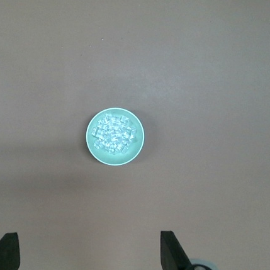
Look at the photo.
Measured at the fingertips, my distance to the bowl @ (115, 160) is 16.9 in.
